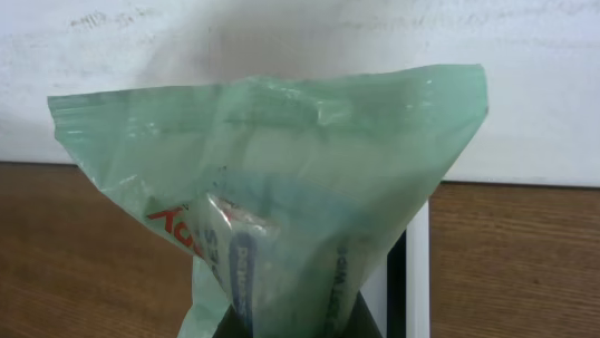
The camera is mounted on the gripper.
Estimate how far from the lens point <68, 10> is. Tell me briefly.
Maybe 170 millimetres.
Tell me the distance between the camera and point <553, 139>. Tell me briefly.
Depth: 179 millimetres.
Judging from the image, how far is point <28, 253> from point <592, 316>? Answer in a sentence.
My estimate is 399 millimetres.
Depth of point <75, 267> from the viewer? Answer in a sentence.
I'd estimate 286 millimetres.
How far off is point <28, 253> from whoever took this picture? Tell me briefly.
About 312 millimetres.
